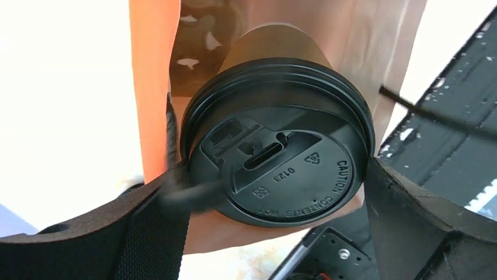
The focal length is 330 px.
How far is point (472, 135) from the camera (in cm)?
35.4
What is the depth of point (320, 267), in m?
0.449
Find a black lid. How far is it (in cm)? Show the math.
Pixel: (278, 134)
Edges: (181, 142), (373, 142)
Size in the image = 373 - 181 = 192 px
Physical size ≈ 8.2 cm
Depth = focal length · physical size / size in the image = 330 · 8.2 / 192 = 14.1 cm
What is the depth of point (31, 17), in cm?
44.9
